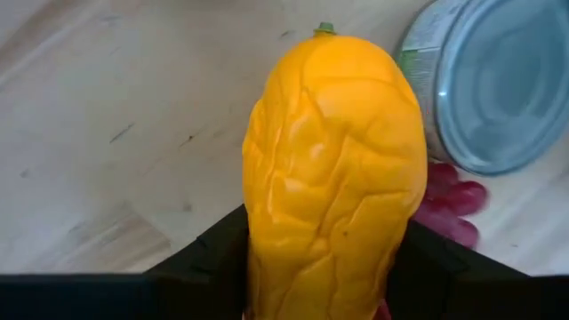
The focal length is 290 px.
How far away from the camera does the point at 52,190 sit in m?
0.107

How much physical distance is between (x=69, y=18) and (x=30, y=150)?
0.048 m

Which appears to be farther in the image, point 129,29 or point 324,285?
point 129,29

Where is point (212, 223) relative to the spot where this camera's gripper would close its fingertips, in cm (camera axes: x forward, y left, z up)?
(2.1, 4.4, -0.8)

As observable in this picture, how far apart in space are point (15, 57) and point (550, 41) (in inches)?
7.98

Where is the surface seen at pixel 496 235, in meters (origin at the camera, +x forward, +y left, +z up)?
(0.195, -0.144, -0.050)

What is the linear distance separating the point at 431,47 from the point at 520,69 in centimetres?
4.3

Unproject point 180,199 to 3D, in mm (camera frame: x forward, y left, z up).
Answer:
(123, 46, -16)

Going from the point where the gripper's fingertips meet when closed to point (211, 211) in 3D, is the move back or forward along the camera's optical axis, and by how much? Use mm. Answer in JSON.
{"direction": "forward", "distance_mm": 19}

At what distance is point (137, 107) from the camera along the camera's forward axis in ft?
0.354

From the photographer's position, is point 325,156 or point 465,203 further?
point 465,203

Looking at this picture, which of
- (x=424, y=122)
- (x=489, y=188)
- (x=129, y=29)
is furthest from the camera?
(x=489, y=188)

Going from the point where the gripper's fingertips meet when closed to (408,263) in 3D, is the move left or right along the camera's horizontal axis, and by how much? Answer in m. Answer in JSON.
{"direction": "right", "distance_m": 0.022}

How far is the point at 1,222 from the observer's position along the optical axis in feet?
0.344

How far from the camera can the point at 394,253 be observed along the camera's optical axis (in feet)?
0.260

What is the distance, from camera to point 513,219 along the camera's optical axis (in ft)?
0.644

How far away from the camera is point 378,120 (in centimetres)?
6.5

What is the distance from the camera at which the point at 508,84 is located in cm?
12.1

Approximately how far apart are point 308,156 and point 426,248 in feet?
0.121

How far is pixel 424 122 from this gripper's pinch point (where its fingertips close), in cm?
6.1

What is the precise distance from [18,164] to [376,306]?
0.422ft

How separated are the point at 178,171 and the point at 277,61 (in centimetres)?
6.1

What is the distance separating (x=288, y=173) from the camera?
6.7 centimetres

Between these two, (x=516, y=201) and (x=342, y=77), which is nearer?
(x=342, y=77)

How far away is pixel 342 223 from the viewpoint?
0.067m

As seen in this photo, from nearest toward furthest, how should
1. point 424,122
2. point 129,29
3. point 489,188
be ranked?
point 129,29 → point 424,122 → point 489,188

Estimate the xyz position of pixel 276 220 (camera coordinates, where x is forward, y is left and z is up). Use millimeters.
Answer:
(68, 3, -14)
